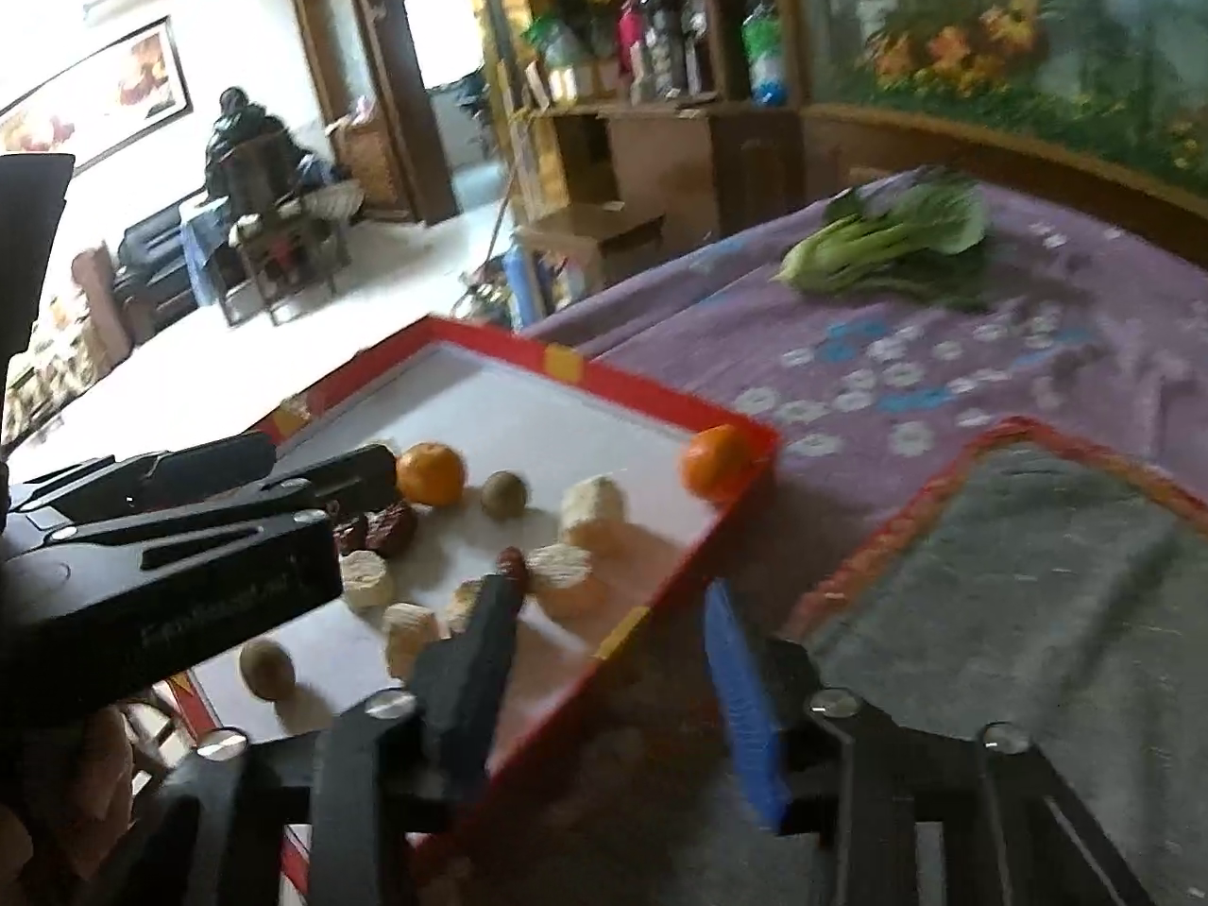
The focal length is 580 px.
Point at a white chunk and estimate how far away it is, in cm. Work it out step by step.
Pixel: (594, 510)
Edge pixels: (560, 514), (625, 514)
Size in pixels = 625 - 560 = 65 px
True size ≈ 2.6 cm
Depth = focal length * true size / size in pixels = 580 * 2.6 / 65 = 23.2 cm
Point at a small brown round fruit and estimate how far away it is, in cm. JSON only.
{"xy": [268, 673], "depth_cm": 18.5}
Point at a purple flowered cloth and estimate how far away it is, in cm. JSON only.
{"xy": [925, 378], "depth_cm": 31.5}
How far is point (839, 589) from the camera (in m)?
0.210
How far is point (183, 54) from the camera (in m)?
2.852
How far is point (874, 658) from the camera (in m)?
0.185
